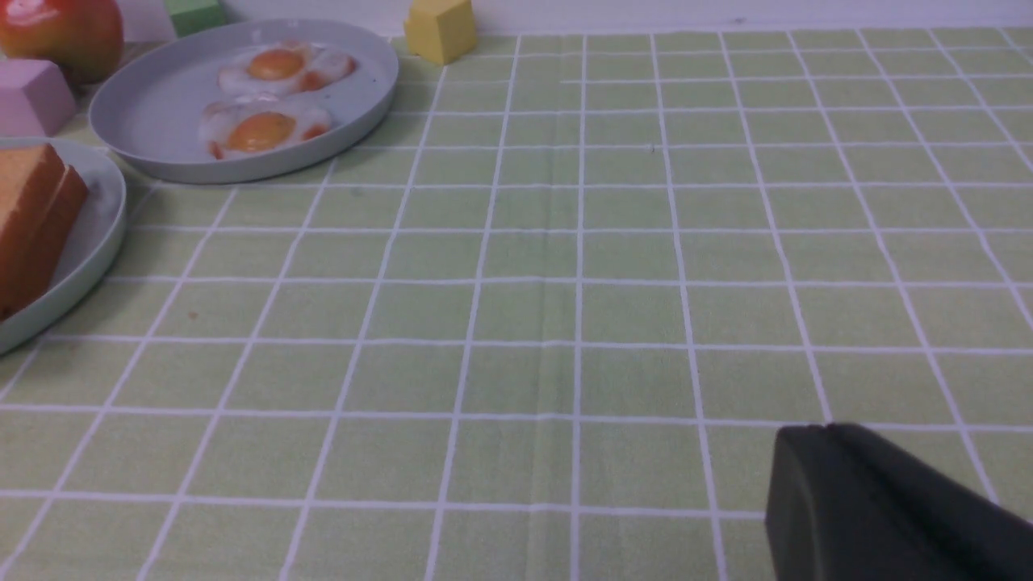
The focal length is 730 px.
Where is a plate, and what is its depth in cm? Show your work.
Position in the image: (152, 99)
Endpoints: (99, 136), (398, 65)
Span in the image = √((398 − 99)² + (136 − 65)²) = 307 px
Real span ≈ 18.2 cm
Depth = focal length × real span / span in the image = 730 × 18.2 / 307 = 43.3 cm
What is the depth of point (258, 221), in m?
0.386
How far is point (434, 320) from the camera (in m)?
0.326
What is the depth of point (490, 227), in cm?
37.4
